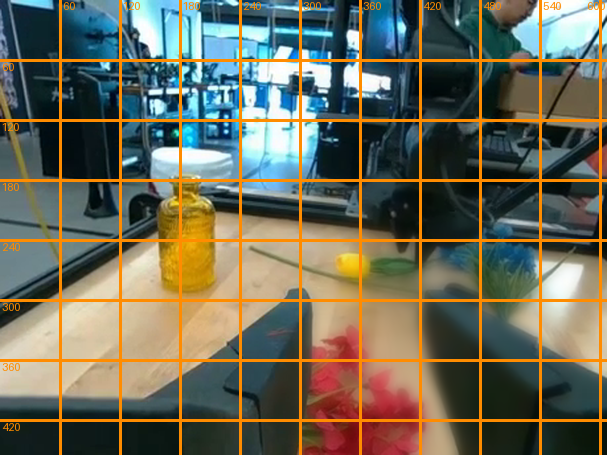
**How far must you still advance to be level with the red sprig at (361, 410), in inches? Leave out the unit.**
5.3

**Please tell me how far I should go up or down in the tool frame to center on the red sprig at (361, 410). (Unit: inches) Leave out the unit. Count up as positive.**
-5.8

